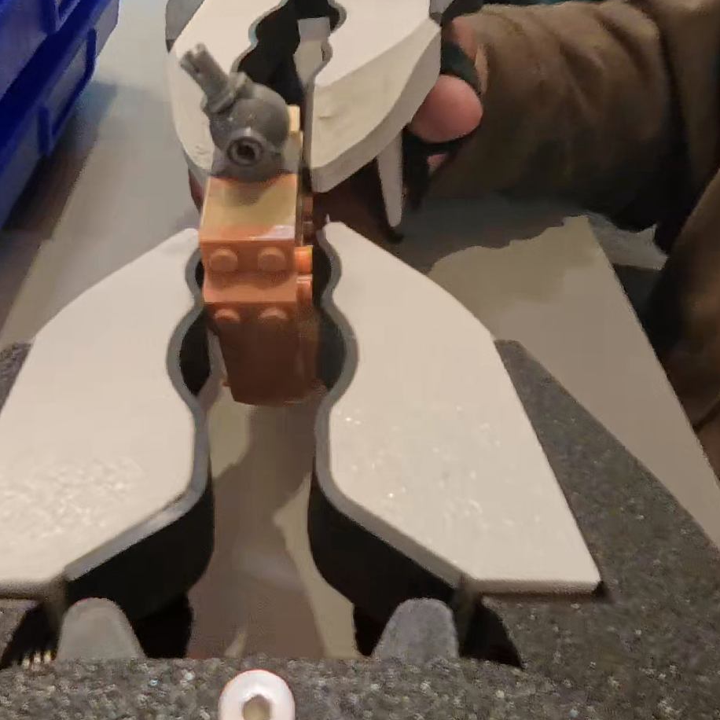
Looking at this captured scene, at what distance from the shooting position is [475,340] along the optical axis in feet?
0.324

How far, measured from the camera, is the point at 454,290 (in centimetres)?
30.8

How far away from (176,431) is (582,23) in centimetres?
34.4

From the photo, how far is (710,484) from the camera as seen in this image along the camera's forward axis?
0.281 m

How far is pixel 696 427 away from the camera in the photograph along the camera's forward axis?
31.0cm

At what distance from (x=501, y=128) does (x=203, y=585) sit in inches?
10.09

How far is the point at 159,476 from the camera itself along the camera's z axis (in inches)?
2.89

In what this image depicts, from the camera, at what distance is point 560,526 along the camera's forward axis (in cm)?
7.5

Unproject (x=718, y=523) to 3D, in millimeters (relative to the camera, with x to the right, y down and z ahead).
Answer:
(128, 57, 269)

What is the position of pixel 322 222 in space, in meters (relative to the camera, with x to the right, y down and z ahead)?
(-0.015, -0.049, 0.214)

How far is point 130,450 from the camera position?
76mm

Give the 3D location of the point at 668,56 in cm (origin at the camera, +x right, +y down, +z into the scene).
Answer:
(15.9, -16.4, 34.8)

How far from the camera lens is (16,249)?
22.8 cm

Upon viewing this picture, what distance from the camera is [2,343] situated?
0.660 ft
